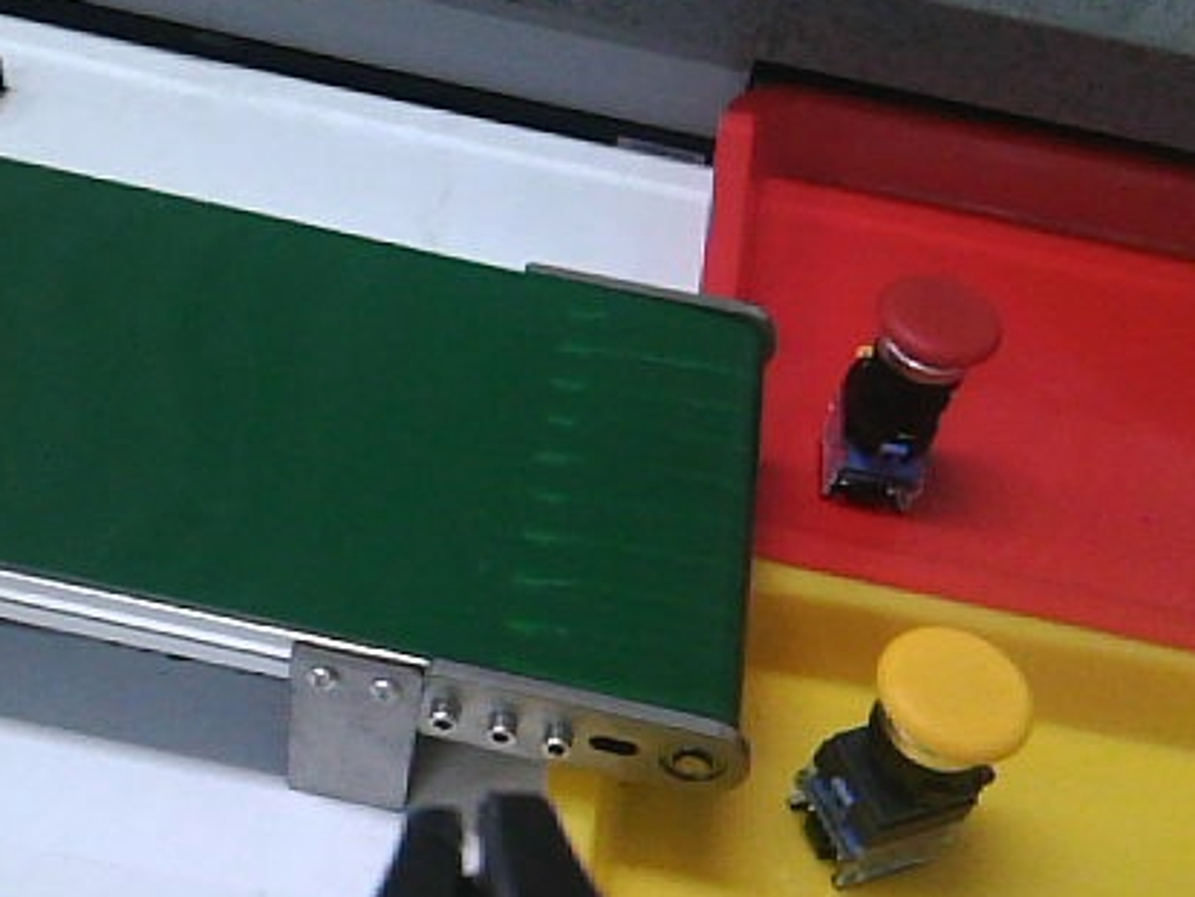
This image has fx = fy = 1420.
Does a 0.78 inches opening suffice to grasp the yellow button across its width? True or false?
false
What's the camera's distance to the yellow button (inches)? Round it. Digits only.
13
